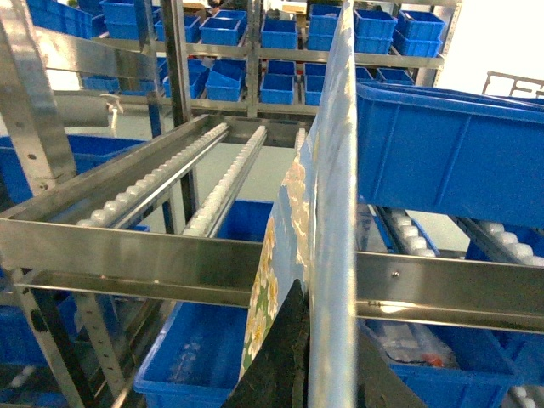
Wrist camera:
Question: Determine whether pixel x=409, y=375 is positioned farther from the camera than pixel x=456, y=158. (Y/N)
Answer: Y

Question: Determine whether pixel x=439, y=167 is positioned farther from the camera than pixel x=92, y=186. (Y/N)
Answer: N

Question: Determine whether pixel x=62, y=371 is positioned farther from the camera than pixel x=151, y=19. (Y/N)
Answer: N

Question: Distance of pixel x=10, y=395 from the lens?
Answer: roughly 89.7 cm

